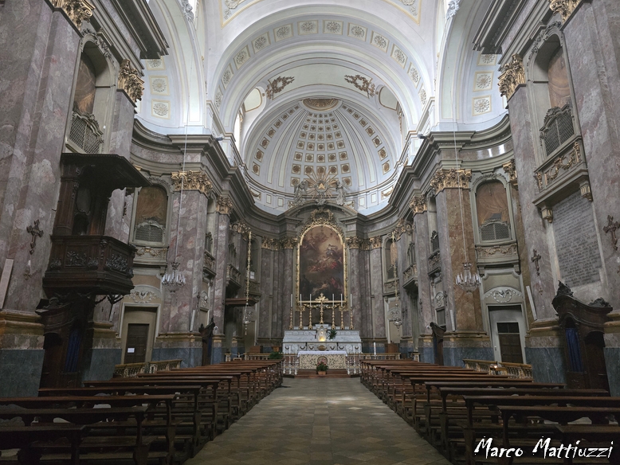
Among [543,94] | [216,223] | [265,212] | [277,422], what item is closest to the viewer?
[277,422]

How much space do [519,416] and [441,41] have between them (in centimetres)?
1698

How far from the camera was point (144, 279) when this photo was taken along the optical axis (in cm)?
1675

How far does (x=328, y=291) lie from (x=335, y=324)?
2.25 metres

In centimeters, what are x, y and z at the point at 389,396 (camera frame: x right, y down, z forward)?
(182, 378, 962)

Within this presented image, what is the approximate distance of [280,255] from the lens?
2930cm

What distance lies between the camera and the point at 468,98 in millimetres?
18483

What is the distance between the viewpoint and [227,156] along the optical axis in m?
21.9

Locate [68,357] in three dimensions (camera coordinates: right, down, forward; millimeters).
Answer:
(-4830, 2491, 8401)

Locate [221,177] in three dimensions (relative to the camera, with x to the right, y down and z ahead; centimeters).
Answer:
(-446, -274, 2111)

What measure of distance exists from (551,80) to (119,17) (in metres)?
10.8

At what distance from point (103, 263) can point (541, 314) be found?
31.0 feet

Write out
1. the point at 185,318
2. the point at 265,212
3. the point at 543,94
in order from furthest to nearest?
the point at 265,212 → the point at 185,318 → the point at 543,94

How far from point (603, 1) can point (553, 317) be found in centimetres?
621

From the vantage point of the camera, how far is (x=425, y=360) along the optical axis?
18497mm

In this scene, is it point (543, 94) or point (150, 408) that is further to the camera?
point (543, 94)

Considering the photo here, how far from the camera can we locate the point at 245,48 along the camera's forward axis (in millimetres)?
21352

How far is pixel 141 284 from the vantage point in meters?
16.6

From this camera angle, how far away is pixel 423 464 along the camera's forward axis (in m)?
4.81

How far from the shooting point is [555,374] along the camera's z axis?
28.3 feet

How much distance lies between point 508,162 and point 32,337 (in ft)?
53.4

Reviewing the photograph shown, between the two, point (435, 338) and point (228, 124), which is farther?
point (228, 124)

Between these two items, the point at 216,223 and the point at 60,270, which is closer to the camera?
the point at 60,270
